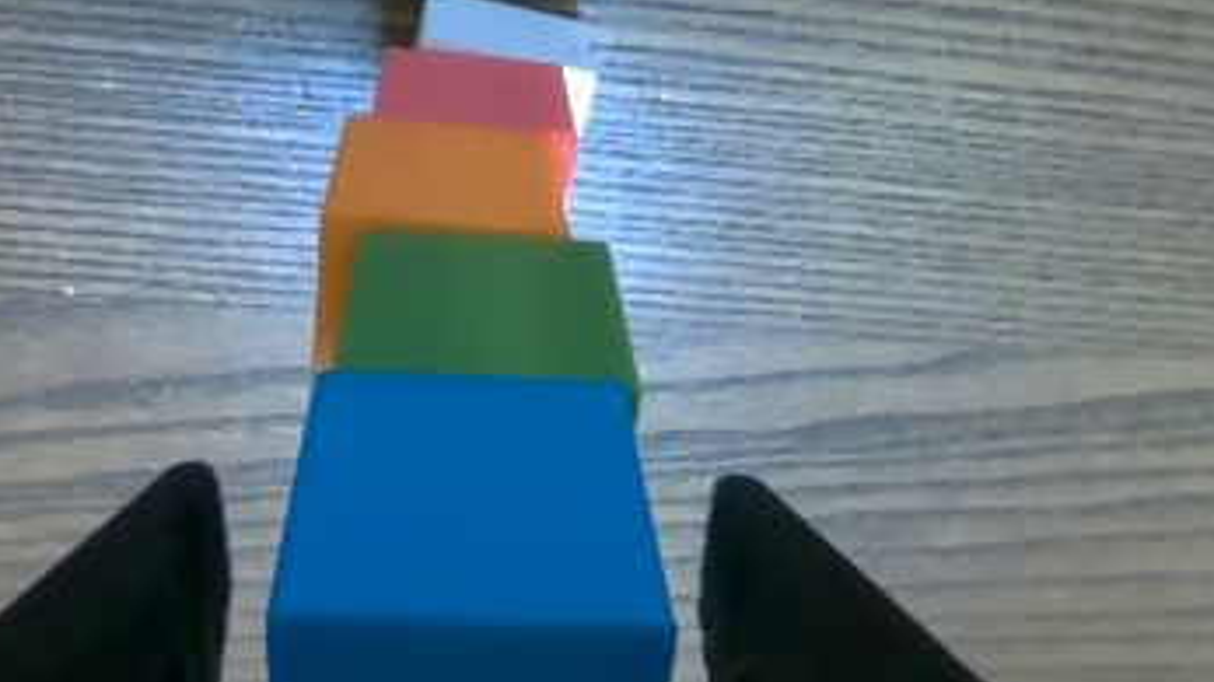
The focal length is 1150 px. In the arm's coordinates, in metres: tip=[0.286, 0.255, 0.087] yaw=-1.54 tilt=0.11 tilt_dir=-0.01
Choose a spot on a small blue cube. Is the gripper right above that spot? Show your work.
Small blue cube: pixel (470, 634)
Spot straight below the gripper: (463, 527)
Offset right in the image: about 0.000 m
Offset up in the image: about 0.012 m (measured in the arm's xy plane; from this camera angle, the point appears below the landing spot)
Image right, in the arm's axes = (cos(yaw), sin(yaw)) = (cos(-1.54), sin(-1.54)) = (0.031, -1.000)
Image up, in the arm's axes = (-sin(yaw), cos(yaw)) = (1.000, 0.031)
Move = offset right * image right + offset up * image up = 0.000 * (0.031, -1.000) + 0.012 * (1.000, 0.031) = (0.012, 0.000) m
Target = tip + move = (0.286, 0.255) + (0.012, 0.000) = (0.298, 0.255) m
Length of the move = sqrt(0.012^2 + 0.000^2) = 0.012 m
Lined up (within 0.02 m)? 0.012 < 0.02, so yes
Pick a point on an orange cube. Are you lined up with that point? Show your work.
Orange cube: pixel (432, 176)
Spot straight below the gripper: (463, 527)
Offset right in the image: about -0.004 m
Offset up in the image: about 0.019 m
Image right, in the arm's axes = (cos(yaw), sin(yaw)) = (cos(-1.54), sin(-1.54)) = (0.031, -1.000)
Image up, in the arm's axes = (-sin(yaw), cos(yaw)) = (1.000, 0.031)
Move = offset right * image right + offset up * image up = -0.004 * (0.031, -1.000) + 0.019 * (1.000, 0.031) = (0.019, 0.005) m
Target = tip + move = (0.286, 0.255) + (0.019, 0.005) = (0.305, 0.260) m
Length of the move = sqrt(0.019^2 + 0.005^2) = 0.01965 m
Lined up (within 0.02 m)? 0.01965 < 0.02, so yes
